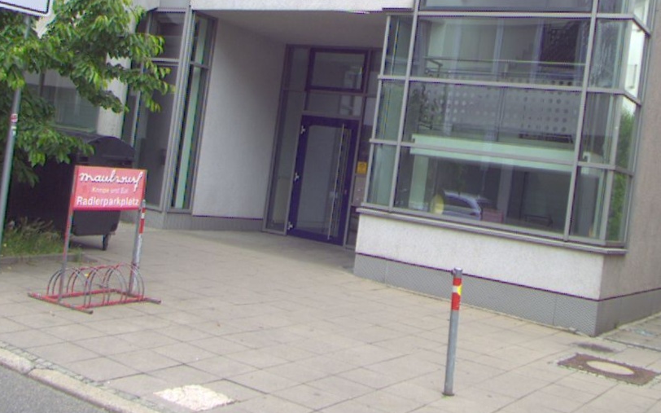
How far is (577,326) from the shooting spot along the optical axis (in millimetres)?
9603

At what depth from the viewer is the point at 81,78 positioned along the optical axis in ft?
28.3

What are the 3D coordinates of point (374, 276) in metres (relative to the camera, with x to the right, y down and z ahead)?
(0.62, 0.93, 11.16)

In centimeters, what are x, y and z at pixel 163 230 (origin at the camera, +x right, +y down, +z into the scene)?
(-278, 37, 1352)

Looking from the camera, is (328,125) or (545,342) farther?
(328,125)

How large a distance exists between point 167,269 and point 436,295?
3490mm

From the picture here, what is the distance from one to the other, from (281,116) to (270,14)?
10.2 ft

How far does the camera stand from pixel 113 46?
29.2ft

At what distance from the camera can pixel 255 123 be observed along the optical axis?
49.4ft

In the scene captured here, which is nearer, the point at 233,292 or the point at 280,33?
the point at 233,292

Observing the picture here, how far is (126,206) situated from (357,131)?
7395mm

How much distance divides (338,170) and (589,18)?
5.97 metres

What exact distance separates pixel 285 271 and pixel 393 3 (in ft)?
12.8

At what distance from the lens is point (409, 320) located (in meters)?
8.81

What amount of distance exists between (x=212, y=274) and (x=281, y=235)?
5.50 m

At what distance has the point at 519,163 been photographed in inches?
414

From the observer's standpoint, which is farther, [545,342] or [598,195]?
[598,195]

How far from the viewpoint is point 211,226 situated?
47.3ft

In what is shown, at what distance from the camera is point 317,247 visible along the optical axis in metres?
14.4

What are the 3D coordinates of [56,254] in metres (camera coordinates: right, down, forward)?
(-3.16, 0.53, 9.40)

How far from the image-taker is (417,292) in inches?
425

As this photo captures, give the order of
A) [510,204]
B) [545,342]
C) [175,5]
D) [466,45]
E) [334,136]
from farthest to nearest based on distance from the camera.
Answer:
[334,136]
[510,204]
[175,5]
[466,45]
[545,342]

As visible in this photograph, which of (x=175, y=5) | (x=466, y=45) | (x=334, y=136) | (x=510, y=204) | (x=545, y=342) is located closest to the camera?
(x=545, y=342)
